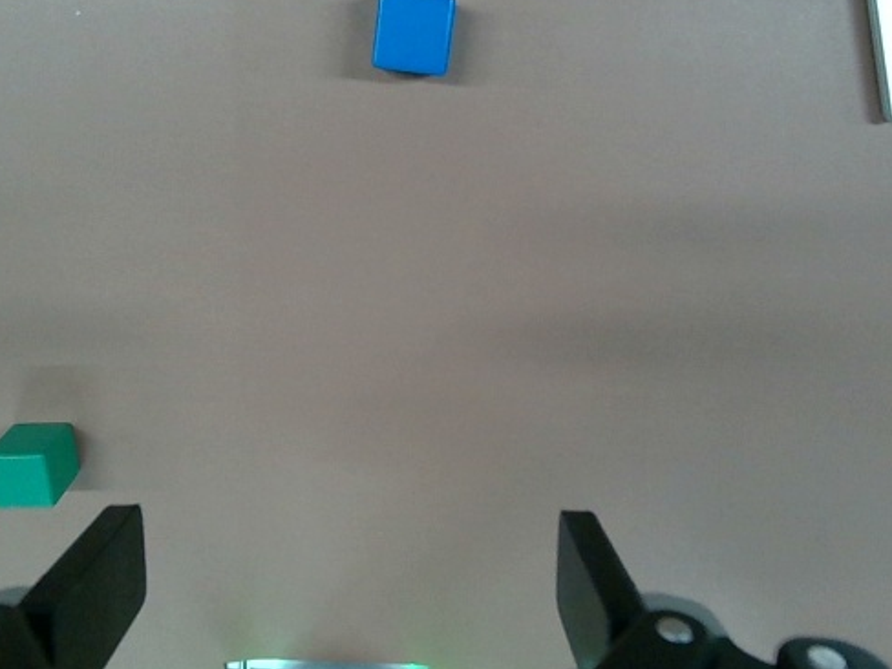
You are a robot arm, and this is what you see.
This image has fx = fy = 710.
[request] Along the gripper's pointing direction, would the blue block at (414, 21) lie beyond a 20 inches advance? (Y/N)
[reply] N
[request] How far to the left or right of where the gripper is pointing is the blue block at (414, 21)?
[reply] right by 2.0 centimeters
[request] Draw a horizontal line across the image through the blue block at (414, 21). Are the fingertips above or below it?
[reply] below
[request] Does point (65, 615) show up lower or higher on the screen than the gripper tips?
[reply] lower
